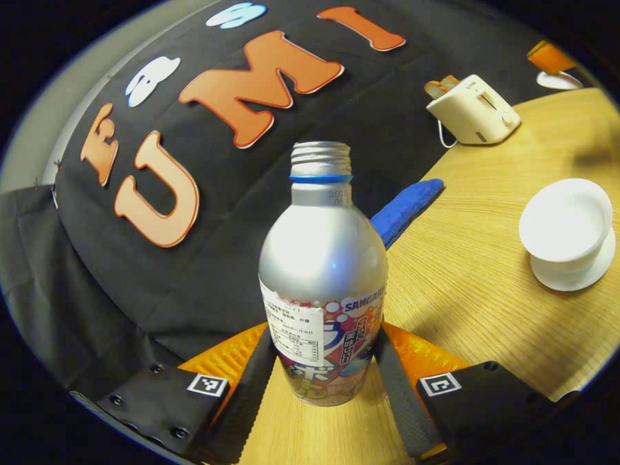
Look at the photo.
Hey, which is nearer the camera, the surface at (x=276, y=258) or the surface at (x=202, y=300)?
=> the surface at (x=276, y=258)
The surface at (x=327, y=256) is how far from the camera? Answer in centimeters. Don't use digits.
=> eight centimetres
Please tell me the depth of the surface at (x=311, y=278) as seen from the camera. Answer in centimeters. Don't use digits.
=> eight centimetres
What's the distance from my viewpoint to the surface at (x=395, y=173)? Answer in centimeters. Don't use digits.
=> fifty-three centimetres
Measure how far the surface at (x=327, y=256) and the surface at (x=311, y=278) are from each other. Answer in centimeters. Don't use digits.
=> one centimetre
Find the distance between the surface at (x=493, y=226) and the camera. Answer in centimeters. Don't use digits.
=> twenty-one centimetres
Checking: how far is the surface at (x=290, y=297) from my camera right now? Answer in centimeters. Don't use digits.
=> nine centimetres
Find the real distance, not the image one, between the surface at (x=202, y=300) and the surface at (x=276, y=258). Answer in centimeters. Don't use digits.
=> sixty-one centimetres
